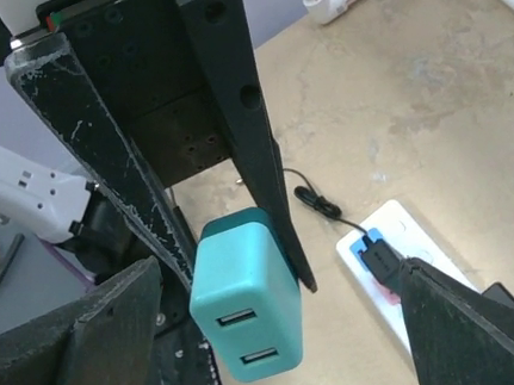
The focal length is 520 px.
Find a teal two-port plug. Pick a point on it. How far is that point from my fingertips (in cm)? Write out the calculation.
Where the fingertips would meet: pixel (280, 249), depth ~ 14.8 cm
Teal two-port plug: pixel (245, 296), depth ~ 15.5 cm
Forward = object depth - fingertip depth = 15.5 - 14.8 = 0.7 cm
Right of the fingertips ~ -1.1 cm
Down from the fingertips ~ 1.5 cm
Total distance = sqrt(forward**2 + right**2 + down**2) = sqrt(0.7**2 + (-1.1)**2 + 1.5**2) = 2.0 cm
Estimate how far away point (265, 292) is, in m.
0.156
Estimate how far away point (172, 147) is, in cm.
20.9
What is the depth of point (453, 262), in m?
0.488
